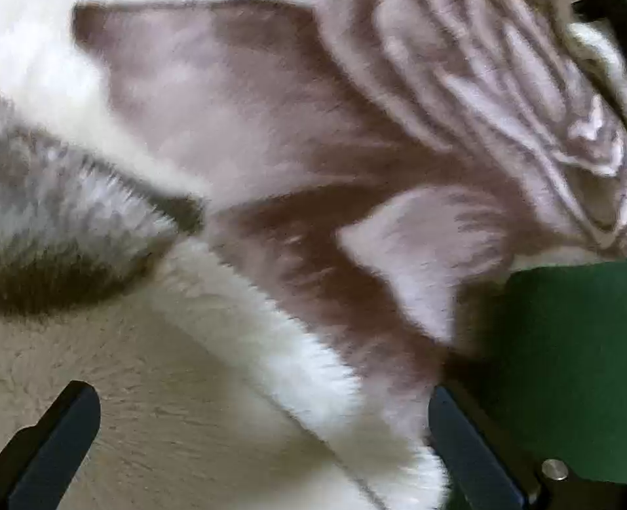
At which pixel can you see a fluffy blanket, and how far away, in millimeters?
[194, 18], 186 mm
